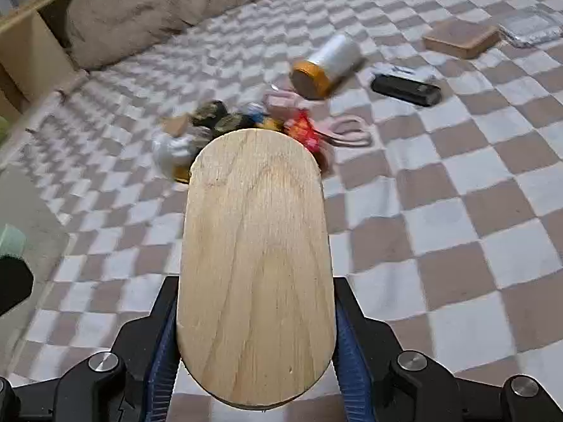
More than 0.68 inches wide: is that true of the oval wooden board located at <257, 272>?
yes

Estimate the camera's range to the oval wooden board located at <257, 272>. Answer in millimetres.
106 millimetres

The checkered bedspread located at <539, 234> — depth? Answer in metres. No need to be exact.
0.18 metres

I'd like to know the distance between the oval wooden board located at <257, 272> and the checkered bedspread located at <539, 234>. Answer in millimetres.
172 millimetres

